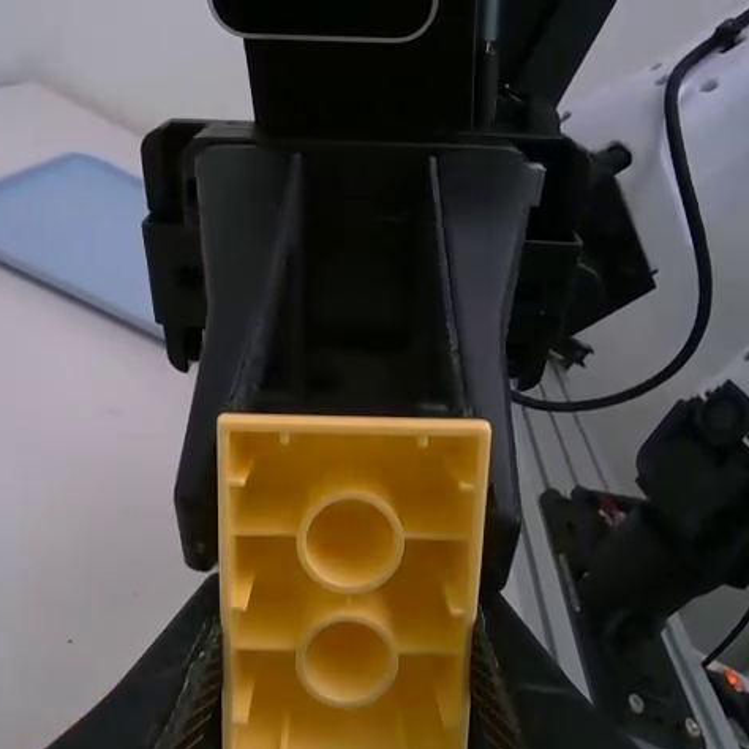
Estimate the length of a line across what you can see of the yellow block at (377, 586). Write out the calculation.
True size ≈ 3.1 cm
Opposite edges: (220, 586), (478, 586)
Size in pixels = 478 - 220 = 258 px
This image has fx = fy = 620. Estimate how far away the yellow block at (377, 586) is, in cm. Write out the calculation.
Depth = focal length * true size / size in pixels = 620 * 3.1 / 258 = 7.4 cm
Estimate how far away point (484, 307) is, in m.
0.096
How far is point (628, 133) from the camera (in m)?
0.237
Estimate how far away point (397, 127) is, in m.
0.138
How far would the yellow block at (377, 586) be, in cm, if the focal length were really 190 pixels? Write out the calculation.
Depth = focal length * true size / size in pixels = 190 * 3.1 / 258 = 2.3 cm
